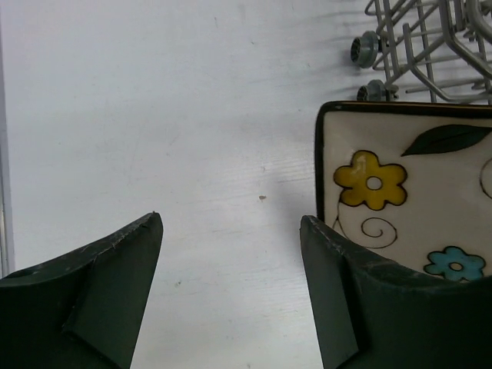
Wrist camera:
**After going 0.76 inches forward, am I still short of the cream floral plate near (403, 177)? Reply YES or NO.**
YES.

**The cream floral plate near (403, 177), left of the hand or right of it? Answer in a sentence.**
The cream floral plate near (403, 177) is positioned to the gripper's right.

